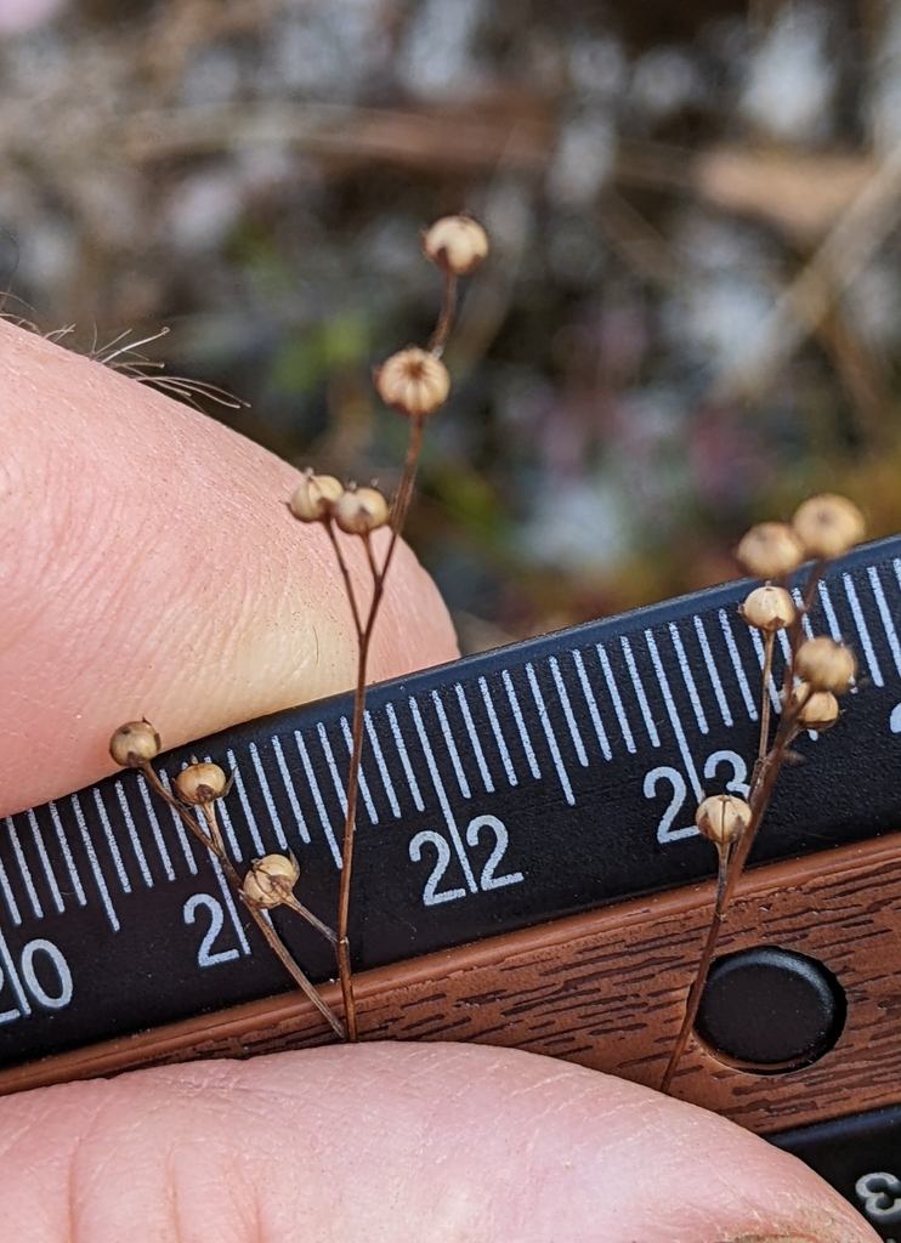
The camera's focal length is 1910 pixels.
Not the pixel distance, the real one: how far is the branching plant stem at (362,653) from the round seed capsule at (413,381), in millimetres?
Answer:
around 12mm
